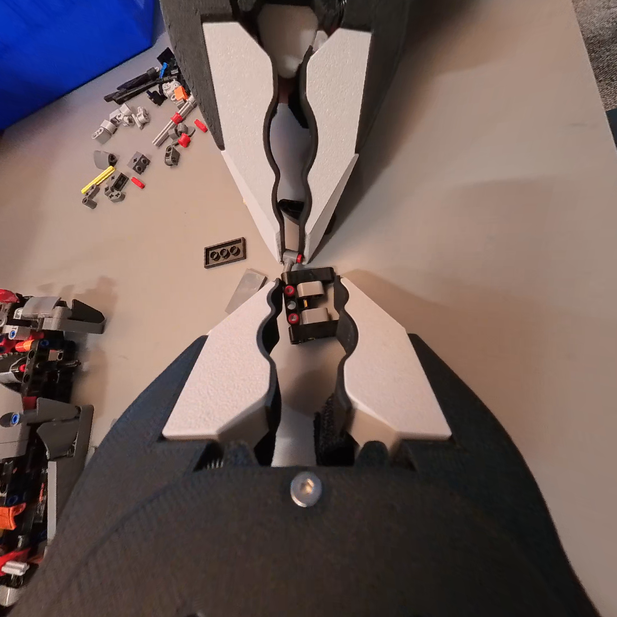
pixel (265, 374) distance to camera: 7.8cm
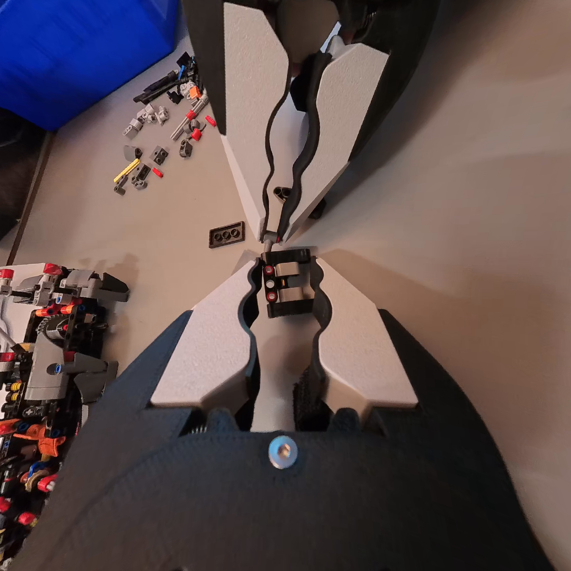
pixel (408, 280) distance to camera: 13.3cm
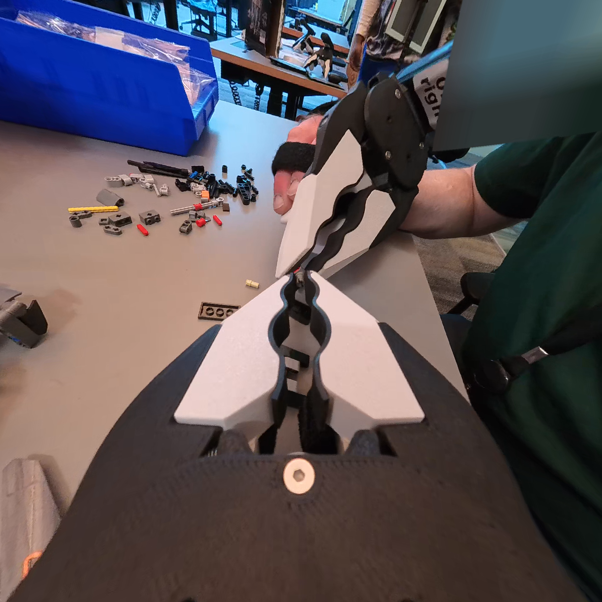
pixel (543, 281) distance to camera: 22.2cm
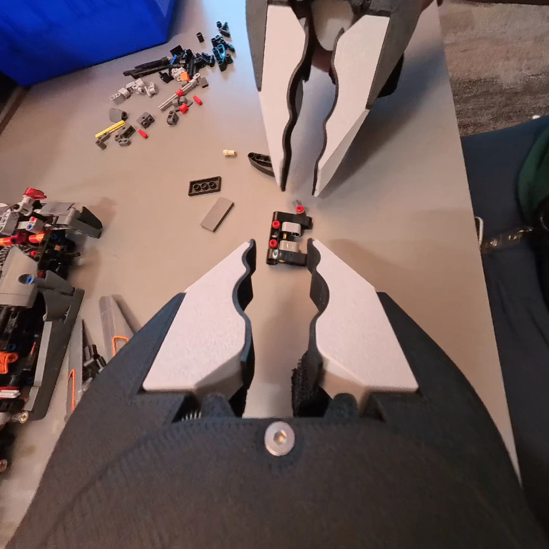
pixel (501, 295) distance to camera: 19.3cm
